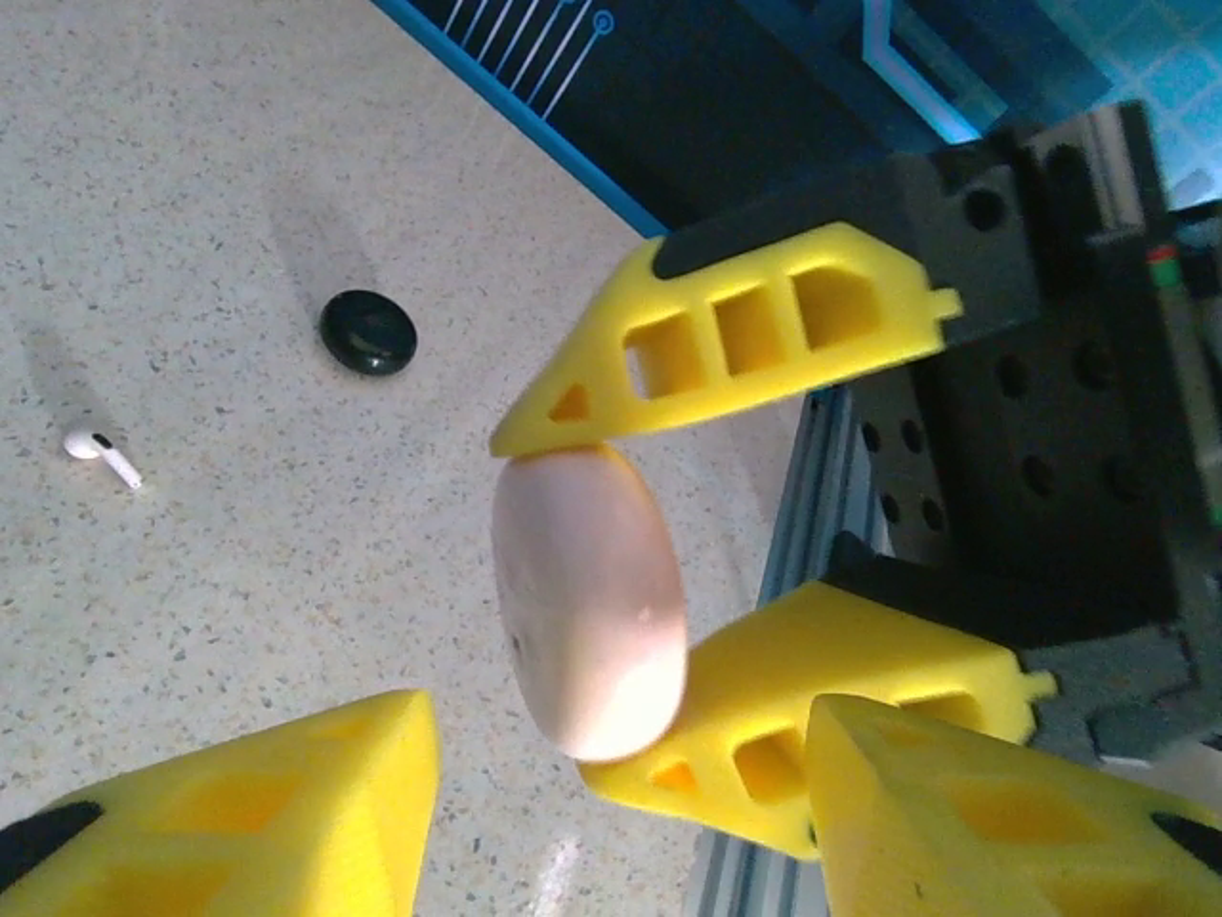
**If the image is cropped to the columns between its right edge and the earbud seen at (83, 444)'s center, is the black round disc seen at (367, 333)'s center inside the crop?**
Yes.

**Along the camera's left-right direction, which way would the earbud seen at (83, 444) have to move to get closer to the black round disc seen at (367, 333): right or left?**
Right.

